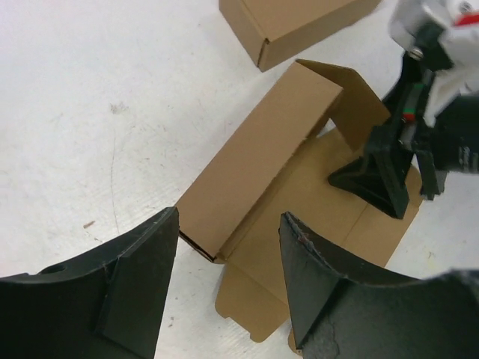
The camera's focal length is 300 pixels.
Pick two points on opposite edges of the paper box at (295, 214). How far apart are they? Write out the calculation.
Physical size ≈ 24.9 cm
Edges: (216, 308), (385, 109)
Size in the image = √((385 - 216)² + (308 - 109)²) = 261 px
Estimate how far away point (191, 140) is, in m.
0.329
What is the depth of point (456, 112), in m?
0.186
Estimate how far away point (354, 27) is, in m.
0.376
